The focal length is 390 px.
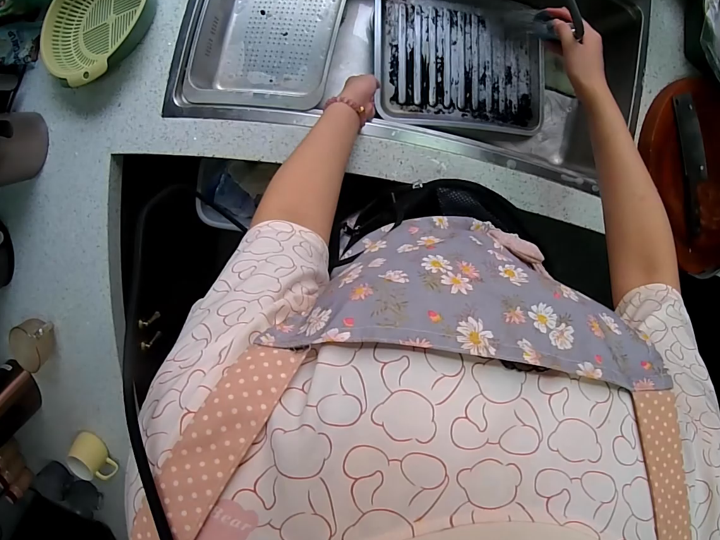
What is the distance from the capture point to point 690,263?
1.819ft

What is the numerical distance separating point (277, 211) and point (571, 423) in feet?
0.973

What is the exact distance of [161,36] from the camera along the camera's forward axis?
483mm

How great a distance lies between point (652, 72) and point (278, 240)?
706 mm

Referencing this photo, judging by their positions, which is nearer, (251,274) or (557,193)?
(251,274)

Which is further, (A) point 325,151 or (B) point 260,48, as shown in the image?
(B) point 260,48

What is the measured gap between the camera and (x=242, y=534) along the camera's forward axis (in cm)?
12.9

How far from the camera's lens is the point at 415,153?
1.824ft

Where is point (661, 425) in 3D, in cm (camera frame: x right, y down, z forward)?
(17.1, 8.5, 15.8)

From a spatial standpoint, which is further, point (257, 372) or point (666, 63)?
point (666, 63)

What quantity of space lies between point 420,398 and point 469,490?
50mm

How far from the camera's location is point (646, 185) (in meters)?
0.323

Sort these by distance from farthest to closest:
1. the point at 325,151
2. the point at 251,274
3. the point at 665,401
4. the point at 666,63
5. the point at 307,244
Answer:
the point at 666,63, the point at 325,151, the point at 307,244, the point at 251,274, the point at 665,401

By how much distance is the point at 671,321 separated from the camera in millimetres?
257

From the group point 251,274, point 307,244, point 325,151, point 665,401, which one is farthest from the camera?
point 325,151

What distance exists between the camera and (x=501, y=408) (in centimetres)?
17.9

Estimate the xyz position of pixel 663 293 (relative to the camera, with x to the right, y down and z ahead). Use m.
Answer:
(0.280, 0.015, 0.279)

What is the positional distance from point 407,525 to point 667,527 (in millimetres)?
147

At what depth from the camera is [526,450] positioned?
162 mm

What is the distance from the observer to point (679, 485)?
0.449 ft

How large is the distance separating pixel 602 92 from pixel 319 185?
0.350 metres

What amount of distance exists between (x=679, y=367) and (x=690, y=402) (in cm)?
3.6

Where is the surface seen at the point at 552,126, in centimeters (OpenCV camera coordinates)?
(40.1, -31.9, 71.9)
